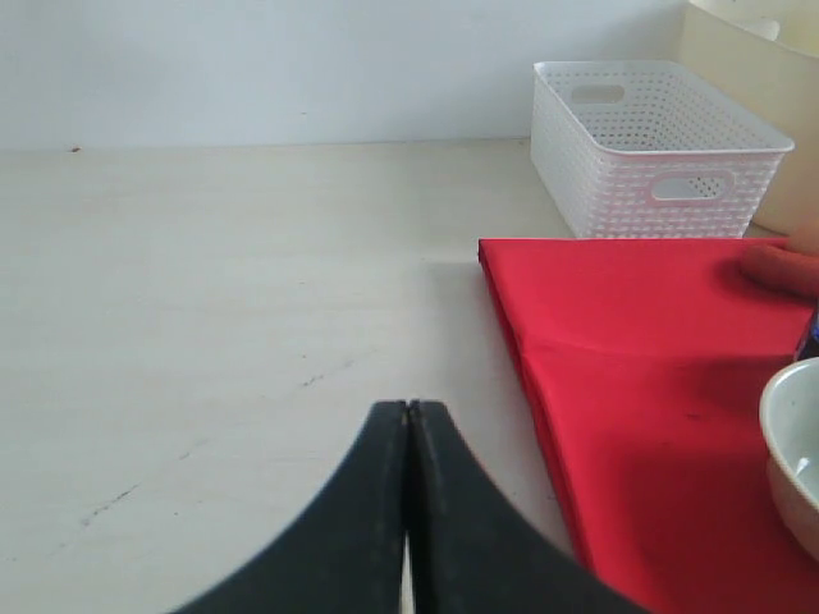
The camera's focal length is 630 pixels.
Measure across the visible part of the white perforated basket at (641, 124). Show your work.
Real size ~ 22.6 cm
Opposite edges: (531, 149), (791, 149)
Size in the image = 791 - 531 = 260 px
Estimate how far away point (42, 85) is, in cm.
61.0
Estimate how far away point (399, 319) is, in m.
0.43
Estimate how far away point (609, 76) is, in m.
0.63
